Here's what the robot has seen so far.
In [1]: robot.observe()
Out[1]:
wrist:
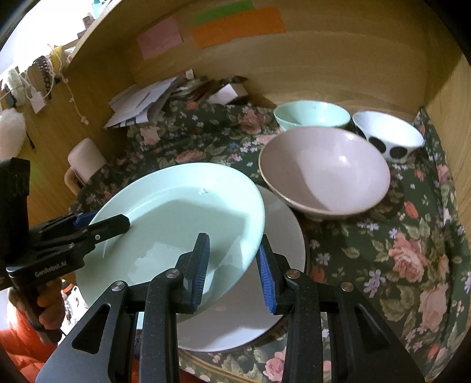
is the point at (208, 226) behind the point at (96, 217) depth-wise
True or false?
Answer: False.
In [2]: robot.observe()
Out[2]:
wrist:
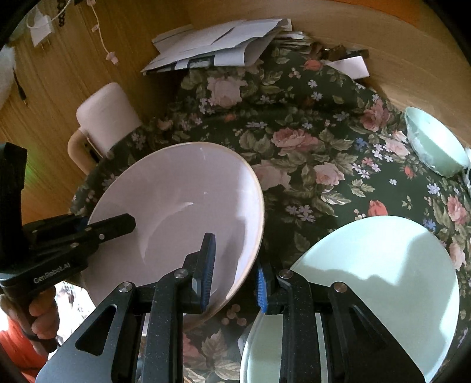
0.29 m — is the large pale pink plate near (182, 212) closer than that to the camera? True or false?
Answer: True.
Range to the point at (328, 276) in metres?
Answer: 0.101 m.
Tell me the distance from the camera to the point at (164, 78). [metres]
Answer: 0.279 m.
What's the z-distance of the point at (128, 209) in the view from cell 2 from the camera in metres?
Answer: 0.163 m.
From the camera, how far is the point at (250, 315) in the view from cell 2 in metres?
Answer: 0.112 m.
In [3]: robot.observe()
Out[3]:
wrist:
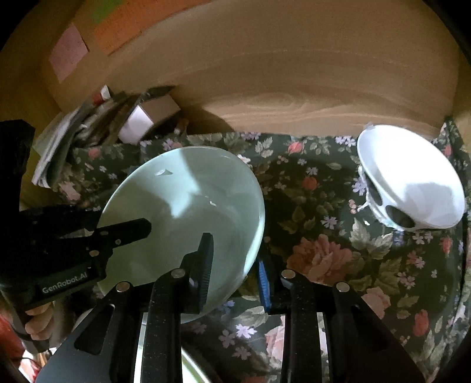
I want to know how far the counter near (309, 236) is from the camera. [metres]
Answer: 0.148 m.
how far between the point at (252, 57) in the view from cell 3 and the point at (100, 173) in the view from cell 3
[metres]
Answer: 0.249 m.
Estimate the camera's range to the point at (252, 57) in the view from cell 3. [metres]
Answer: 0.165 m.
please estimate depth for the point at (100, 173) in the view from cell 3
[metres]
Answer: 0.209 m.
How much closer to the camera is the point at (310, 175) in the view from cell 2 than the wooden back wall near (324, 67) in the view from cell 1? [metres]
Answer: 0.081 m.
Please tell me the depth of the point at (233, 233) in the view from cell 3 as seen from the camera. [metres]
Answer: 0.137 m.
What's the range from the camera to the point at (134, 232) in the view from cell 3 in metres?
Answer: 0.136 m.
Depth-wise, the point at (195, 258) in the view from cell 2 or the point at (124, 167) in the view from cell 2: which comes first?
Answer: The point at (195, 258) in the view from cell 2.
